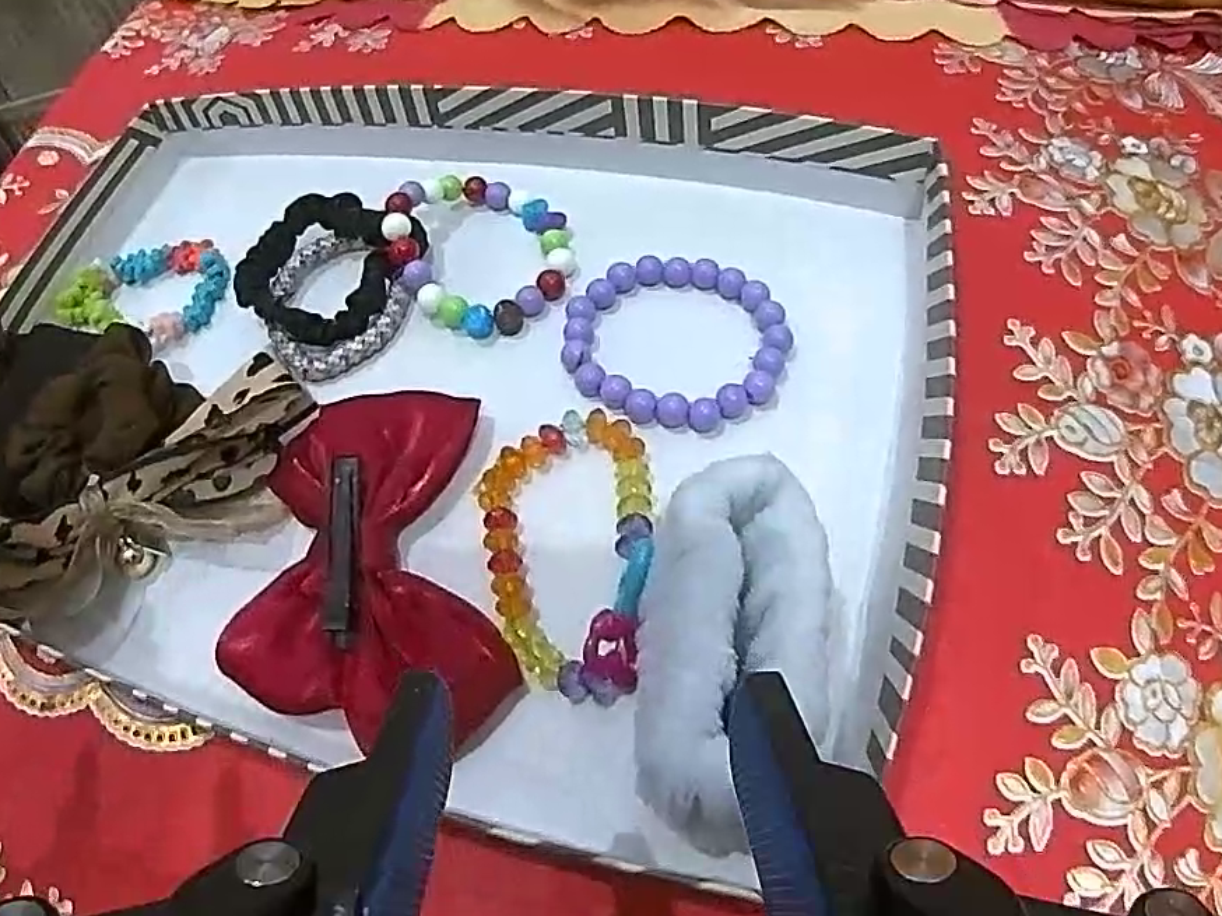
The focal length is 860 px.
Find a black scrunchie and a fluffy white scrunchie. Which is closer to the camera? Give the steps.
Black scrunchie: at (340, 216), depth ≈ 29.1 cm
Fluffy white scrunchie: at (736, 600), depth ≈ 17.9 cm
Comparison: 17.9 < 29.1
Closer to the camera: fluffy white scrunchie
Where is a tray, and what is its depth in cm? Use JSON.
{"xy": [829, 209], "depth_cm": 28.0}
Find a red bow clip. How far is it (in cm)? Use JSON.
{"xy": [308, 645], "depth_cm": 21.8}
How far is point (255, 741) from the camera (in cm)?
21.3
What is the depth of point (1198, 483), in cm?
21.8
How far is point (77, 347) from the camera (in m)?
0.27
